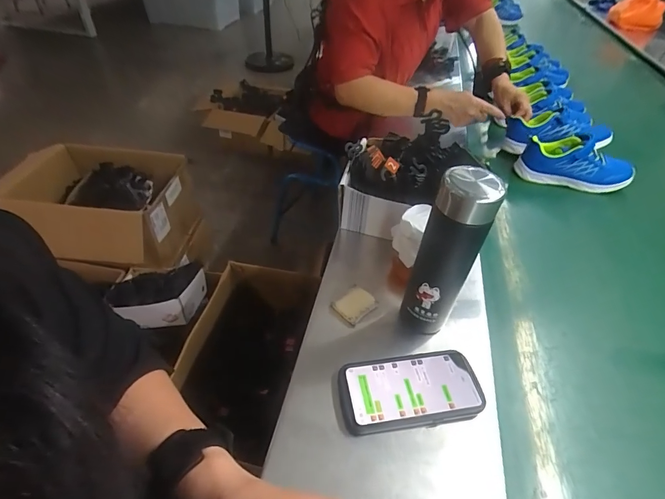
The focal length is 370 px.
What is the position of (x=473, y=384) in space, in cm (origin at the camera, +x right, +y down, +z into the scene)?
(16.7, 16.0, 44.1)

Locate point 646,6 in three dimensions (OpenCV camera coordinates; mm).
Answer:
(1321, -1023, 1568)

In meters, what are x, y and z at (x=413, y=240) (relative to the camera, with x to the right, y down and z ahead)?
(0.110, -0.012, 0.506)

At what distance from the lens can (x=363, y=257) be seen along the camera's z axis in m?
0.634

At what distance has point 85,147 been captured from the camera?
1304 mm

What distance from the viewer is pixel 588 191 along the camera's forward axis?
0.788 meters

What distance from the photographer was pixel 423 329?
0.501 metres

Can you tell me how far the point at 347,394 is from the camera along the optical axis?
1.399 ft

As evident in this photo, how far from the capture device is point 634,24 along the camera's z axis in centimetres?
158.9

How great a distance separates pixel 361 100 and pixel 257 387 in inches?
27.76

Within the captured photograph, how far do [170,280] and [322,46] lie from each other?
751 mm

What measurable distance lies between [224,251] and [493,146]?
121.0 cm

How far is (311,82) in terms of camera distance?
1069 mm

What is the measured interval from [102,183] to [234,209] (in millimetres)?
717

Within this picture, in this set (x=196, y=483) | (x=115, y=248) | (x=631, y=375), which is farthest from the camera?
(x=115, y=248)

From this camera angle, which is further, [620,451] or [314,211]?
[314,211]

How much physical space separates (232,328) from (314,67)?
727 millimetres

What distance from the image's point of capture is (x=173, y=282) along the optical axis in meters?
1.050

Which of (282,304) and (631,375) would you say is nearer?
(631,375)

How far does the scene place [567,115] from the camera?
32.48 inches

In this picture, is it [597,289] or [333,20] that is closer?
[597,289]

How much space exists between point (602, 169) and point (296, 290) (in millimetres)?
724

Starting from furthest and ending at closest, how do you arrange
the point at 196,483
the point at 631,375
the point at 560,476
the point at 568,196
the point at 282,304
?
1. the point at 282,304
2. the point at 568,196
3. the point at 631,375
4. the point at 560,476
5. the point at 196,483
